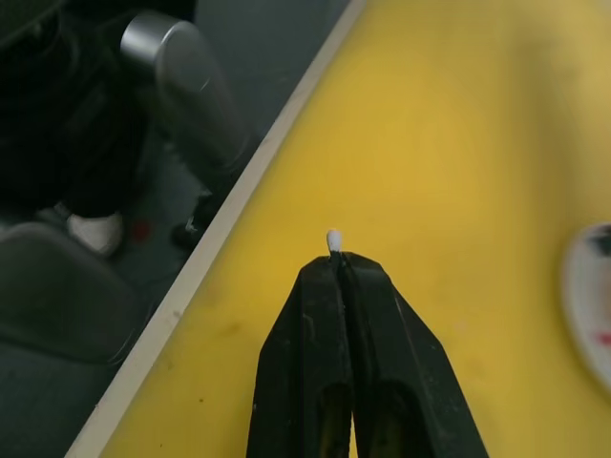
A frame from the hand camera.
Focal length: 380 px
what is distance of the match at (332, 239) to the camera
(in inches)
The depth is 4.3in.
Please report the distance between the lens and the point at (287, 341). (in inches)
2.7in or so.
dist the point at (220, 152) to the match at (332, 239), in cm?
roughly 34.2cm
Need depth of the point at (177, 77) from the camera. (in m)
0.338m from the camera.
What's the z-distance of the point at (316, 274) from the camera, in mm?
The camera is 82mm from the point at (316, 274).
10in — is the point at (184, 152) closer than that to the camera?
nope
